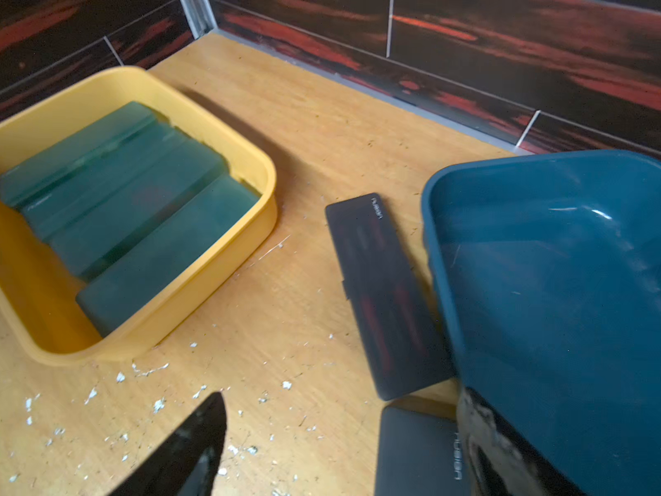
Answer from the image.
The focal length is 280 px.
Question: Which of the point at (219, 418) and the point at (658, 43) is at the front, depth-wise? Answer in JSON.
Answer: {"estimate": "point at (219, 418)"}

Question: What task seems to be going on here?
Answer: Sorting cases into bins

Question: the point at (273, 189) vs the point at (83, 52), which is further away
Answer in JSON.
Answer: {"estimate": "point at (83, 52)"}

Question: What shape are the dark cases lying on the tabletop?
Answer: They are flat and rectangular.

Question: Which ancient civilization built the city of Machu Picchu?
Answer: The Inca

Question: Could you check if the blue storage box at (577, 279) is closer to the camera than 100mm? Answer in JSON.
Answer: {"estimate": false}

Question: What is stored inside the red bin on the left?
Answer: The left bin is yellow, not red; it holds greenish rectangular items

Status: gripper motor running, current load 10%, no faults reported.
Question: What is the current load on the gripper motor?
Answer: 10%

